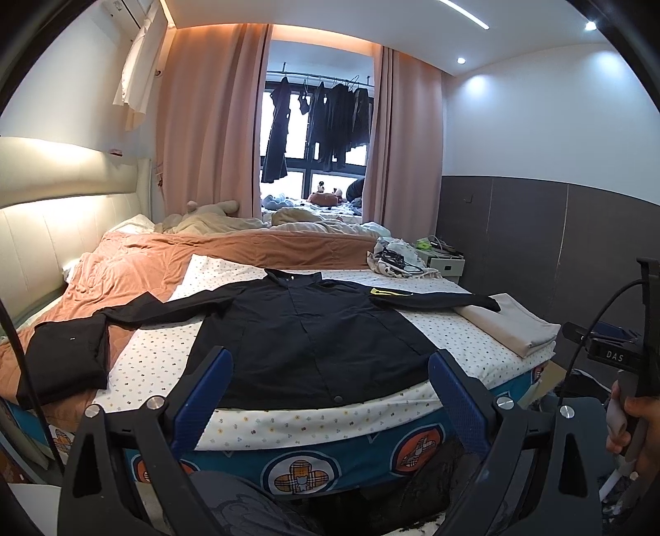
Input: Between the spot at (345, 170) and the spot at (206, 218), which is at greater depth?
Output: The spot at (345, 170).
Input: Between the spot at (392, 118) and the spot at (529, 215), which is at greater depth?
Output: The spot at (392, 118).
Input: Between the spot at (293, 433) and the spot at (496, 106), which is at greater depth?
Output: The spot at (496, 106).
